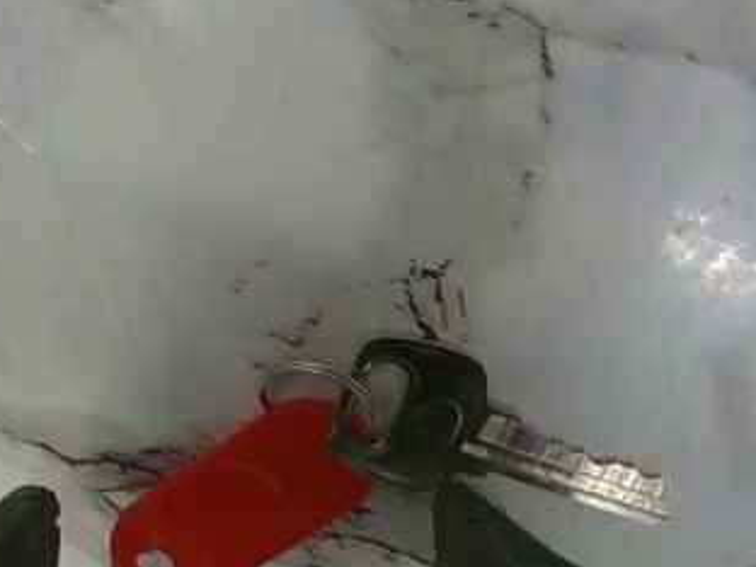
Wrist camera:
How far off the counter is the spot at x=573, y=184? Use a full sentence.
The spot at x=573, y=184 is 0.000 m above the counter.

